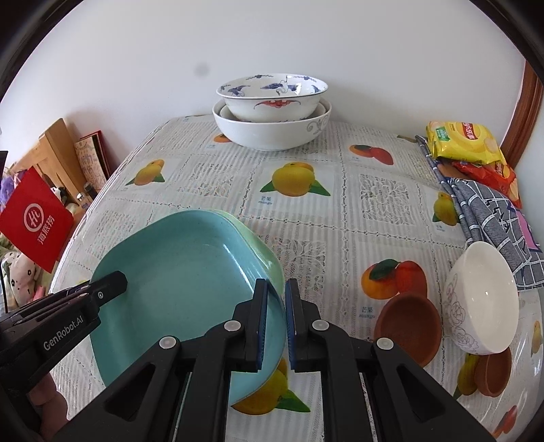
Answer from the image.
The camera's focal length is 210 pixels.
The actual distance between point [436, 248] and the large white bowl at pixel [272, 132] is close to 26.3 centimeters.
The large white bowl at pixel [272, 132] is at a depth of 25.8 centimeters.
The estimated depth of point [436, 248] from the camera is 21.1 centimeters.
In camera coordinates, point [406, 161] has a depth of 31.9 centimeters.
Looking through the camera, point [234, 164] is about 30.0 centimeters away.
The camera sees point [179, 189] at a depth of 27.2 centimeters.
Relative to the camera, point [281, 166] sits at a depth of 28.3 centimeters.
